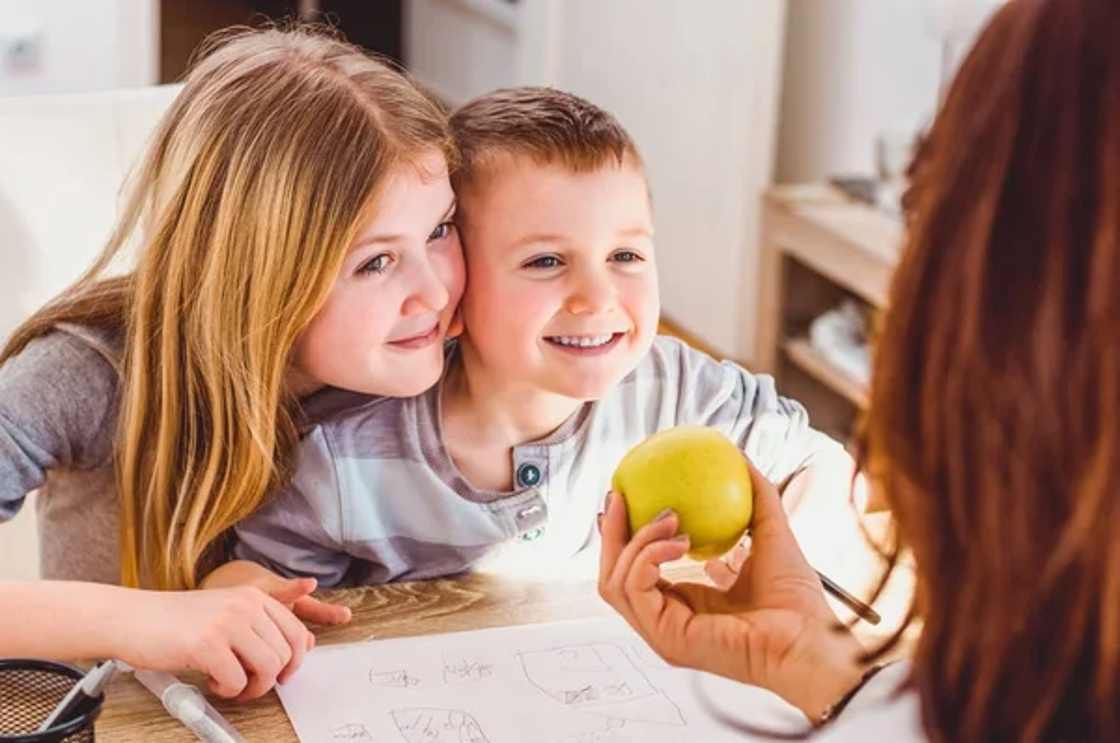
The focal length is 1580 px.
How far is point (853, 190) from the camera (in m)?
3.343
